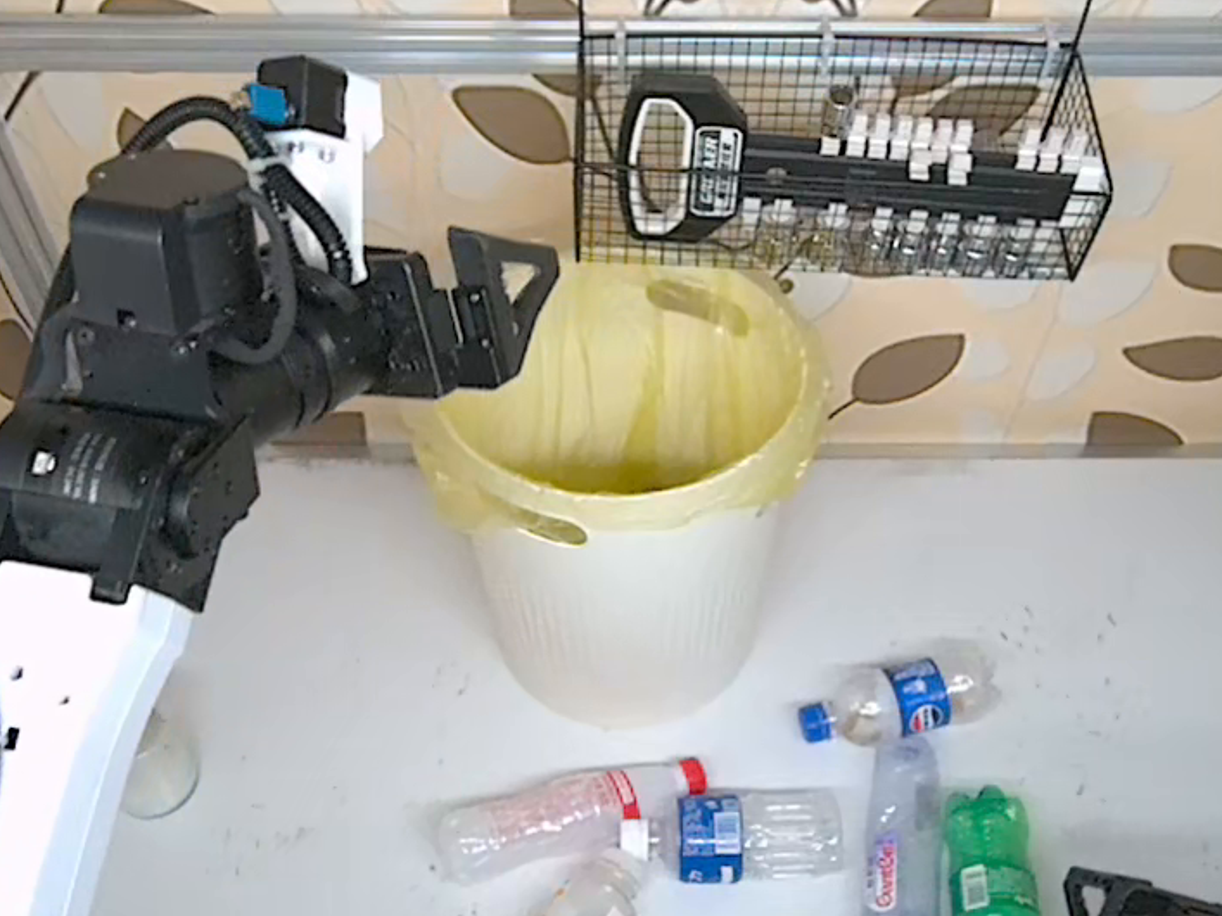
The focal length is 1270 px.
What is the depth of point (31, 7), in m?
0.927
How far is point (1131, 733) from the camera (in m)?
1.029
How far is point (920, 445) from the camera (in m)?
1.233
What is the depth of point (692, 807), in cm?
91.6
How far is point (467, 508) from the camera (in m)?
0.851
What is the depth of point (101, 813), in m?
0.417
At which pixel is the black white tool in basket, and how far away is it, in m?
(695, 168), 0.853 m
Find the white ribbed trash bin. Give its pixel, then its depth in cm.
(662, 624), 92.4 cm
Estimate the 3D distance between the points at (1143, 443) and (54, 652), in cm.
107.0
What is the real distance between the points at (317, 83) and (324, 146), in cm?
2.6
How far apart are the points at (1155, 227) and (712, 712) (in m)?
0.546
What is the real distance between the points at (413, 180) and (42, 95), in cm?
28.8
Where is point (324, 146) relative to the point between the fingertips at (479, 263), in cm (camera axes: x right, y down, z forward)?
-5.4, -2.6, -10.0
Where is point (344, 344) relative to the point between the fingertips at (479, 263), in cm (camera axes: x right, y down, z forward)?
-4.4, 6.0, -10.2
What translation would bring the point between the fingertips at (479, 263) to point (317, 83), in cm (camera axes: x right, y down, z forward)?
-5.2, -4.6, -11.7
